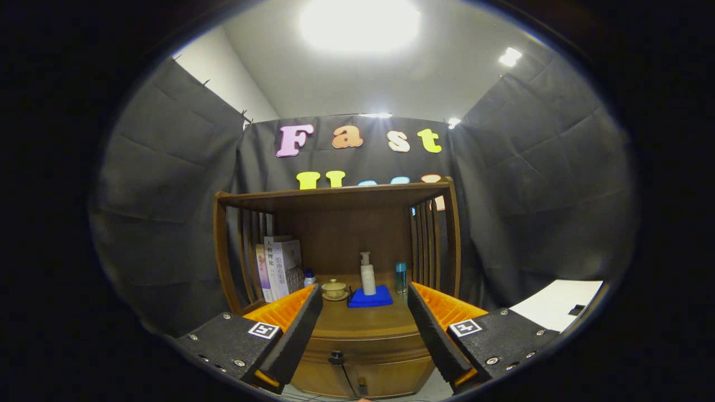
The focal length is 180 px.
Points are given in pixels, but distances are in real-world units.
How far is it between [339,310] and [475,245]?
1022 mm

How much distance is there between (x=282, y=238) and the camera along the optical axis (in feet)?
1.846

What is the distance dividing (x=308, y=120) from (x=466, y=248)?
1.698m

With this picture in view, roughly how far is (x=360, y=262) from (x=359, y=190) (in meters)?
0.426

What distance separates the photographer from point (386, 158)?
129.7cm

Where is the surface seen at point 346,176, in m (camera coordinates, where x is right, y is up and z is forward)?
(-0.109, 0.245, 1.215)

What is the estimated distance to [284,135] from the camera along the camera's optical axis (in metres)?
1.246

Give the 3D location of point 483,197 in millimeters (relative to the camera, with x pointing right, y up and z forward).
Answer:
(834, 87, 1059)

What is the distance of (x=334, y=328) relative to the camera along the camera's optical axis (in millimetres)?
366

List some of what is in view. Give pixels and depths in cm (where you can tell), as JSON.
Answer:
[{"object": "wooden cabinet", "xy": [335, 223], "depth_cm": 69.5}, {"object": "white sheet", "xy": [558, 304]}, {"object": "small dark knob", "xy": [337, 356]}, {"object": "white pump bottle", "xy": [367, 274], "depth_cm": 58.3}, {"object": "lidded tea cup", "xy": [334, 289], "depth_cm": 53.9}, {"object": "small blue-capped bottle", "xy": [310, 278], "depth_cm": 54.7}]

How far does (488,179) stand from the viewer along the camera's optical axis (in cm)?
102.7

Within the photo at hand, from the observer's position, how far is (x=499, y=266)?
2.761ft

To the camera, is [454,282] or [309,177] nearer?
[454,282]

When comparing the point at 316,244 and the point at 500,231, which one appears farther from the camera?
the point at 500,231

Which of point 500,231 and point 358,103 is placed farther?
point 358,103

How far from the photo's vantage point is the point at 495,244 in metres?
0.913

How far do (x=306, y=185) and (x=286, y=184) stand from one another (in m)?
0.137

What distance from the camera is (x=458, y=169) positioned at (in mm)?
1324
